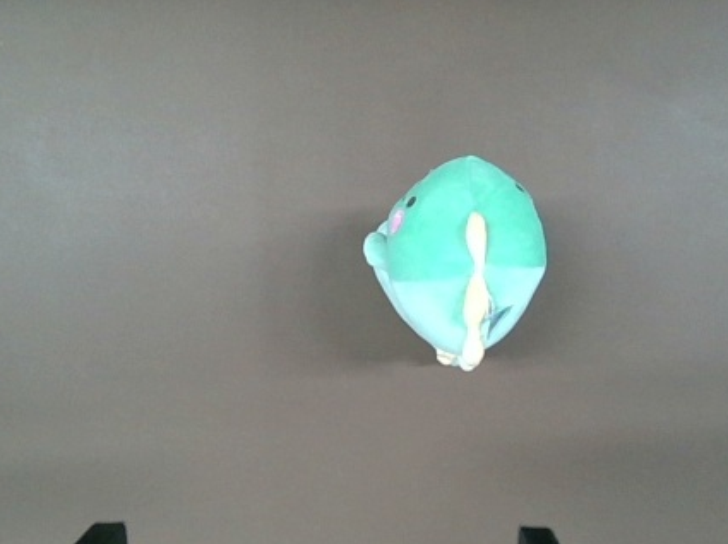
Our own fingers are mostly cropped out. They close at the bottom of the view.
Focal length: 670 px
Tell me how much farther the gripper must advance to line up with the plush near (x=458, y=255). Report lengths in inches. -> 9.9 in
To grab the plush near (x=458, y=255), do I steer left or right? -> right
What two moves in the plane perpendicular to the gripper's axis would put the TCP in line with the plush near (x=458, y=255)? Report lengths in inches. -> 2.6 in right, 2.3 in up
